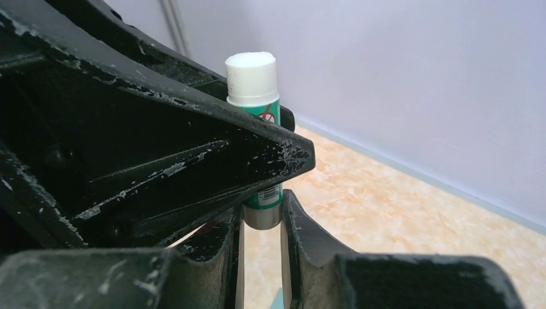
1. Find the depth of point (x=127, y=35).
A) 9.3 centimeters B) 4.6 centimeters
A
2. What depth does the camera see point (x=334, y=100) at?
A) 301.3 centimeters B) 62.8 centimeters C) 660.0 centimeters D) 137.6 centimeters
B
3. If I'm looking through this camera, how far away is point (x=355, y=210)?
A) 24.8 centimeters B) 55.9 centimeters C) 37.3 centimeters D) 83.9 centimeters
B
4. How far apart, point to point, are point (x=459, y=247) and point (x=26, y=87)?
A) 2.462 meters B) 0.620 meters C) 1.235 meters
B
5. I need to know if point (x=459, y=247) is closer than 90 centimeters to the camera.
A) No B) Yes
B
